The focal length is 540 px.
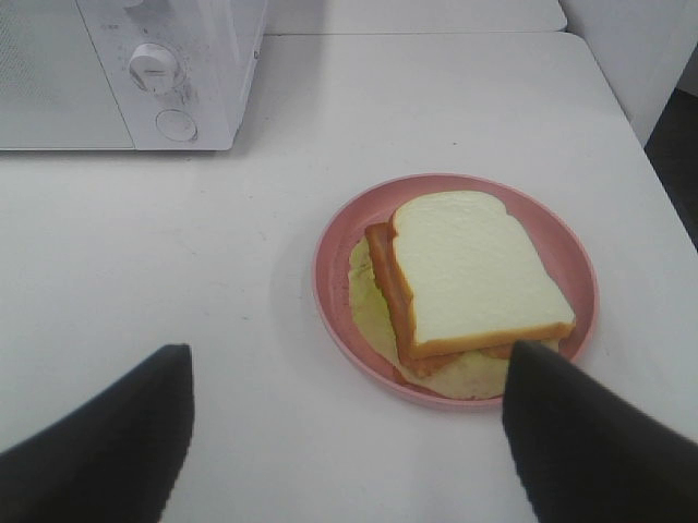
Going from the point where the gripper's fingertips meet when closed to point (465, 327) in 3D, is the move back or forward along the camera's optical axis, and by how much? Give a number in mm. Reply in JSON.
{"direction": "forward", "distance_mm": 228}

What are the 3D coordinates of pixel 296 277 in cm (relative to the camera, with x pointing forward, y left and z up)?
(44.2, 4.3, -3.0)

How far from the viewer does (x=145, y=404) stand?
0.305 feet

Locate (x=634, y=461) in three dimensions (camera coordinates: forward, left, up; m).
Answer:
(0.074, -0.038, -0.030)

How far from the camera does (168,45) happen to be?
1.451ft

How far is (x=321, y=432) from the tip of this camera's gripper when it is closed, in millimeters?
253

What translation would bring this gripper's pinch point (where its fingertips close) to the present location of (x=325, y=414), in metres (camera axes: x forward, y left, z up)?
(0.242, 0.016, -0.084)

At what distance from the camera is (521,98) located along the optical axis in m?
0.602

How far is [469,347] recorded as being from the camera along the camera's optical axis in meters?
0.349

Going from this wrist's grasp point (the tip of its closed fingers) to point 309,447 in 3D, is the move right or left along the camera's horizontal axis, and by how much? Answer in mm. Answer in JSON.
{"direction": "left", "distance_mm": 26}

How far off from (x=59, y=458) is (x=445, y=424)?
1.029 ft

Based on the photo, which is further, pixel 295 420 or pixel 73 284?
pixel 73 284

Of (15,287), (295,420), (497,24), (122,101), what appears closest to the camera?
(295,420)

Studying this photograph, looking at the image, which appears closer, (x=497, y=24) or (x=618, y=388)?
(x=618, y=388)

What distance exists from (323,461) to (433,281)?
13.6 centimetres

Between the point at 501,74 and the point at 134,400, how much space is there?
62.3 centimetres

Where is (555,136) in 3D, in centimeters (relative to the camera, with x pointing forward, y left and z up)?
(55.7, -21.0, 10.5)

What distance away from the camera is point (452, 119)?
580 millimetres

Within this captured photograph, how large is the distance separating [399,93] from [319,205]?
196 millimetres

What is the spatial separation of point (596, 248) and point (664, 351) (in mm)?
99

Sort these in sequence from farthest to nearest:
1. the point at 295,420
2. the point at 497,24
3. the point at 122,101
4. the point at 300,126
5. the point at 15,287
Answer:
1. the point at 497,24
2. the point at 300,126
3. the point at 122,101
4. the point at 15,287
5. the point at 295,420

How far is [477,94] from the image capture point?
609 millimetres

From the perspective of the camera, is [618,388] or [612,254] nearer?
[618,388]

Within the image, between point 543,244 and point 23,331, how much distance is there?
406 mm

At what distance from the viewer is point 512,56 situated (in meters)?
0.659

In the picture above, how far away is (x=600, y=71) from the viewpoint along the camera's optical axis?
25.10 inches

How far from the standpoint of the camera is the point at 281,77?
2.088 feet
